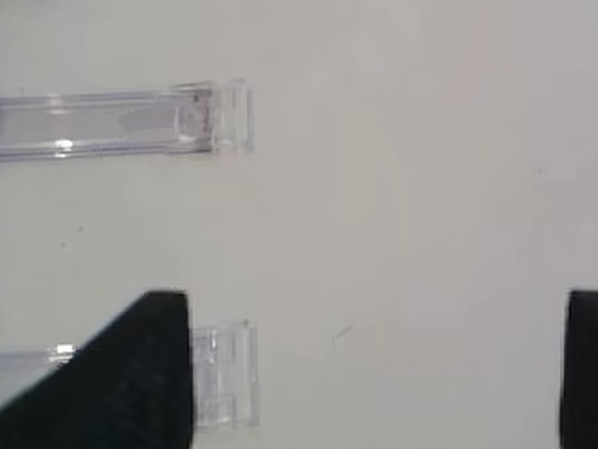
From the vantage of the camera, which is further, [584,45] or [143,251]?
[584,45]

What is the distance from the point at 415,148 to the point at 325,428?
137mm

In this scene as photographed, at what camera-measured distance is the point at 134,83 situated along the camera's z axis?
1.377 ft

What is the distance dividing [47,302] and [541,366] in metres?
0.194

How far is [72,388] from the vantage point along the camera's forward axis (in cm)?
9.4

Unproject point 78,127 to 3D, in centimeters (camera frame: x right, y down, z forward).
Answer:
(-9.9, -4.4, 40.5)

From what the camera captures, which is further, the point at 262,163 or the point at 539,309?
the point at 262,163

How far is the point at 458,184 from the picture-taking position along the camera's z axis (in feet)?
1.270

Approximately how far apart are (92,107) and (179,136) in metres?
0.044

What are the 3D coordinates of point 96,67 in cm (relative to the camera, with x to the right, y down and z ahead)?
(-9.6, -7.5, 42.6)

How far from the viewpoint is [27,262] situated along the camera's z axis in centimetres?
36.8

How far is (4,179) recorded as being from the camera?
0.390m

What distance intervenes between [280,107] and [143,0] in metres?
0.099

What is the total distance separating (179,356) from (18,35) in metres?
0.360

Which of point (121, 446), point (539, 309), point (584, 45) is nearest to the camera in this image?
point (121, 446)

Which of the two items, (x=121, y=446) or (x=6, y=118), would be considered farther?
(x=6, y=118)

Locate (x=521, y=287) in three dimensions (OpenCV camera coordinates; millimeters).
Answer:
(92, 26, 359)

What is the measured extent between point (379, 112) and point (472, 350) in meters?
0.125

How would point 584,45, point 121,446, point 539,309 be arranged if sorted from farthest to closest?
point 584,45
point 539,309
point 121,446

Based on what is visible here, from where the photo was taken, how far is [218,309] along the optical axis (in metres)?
0.355

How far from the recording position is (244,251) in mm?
369

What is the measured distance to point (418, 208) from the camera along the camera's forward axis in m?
0.381

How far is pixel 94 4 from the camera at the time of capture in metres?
0.449
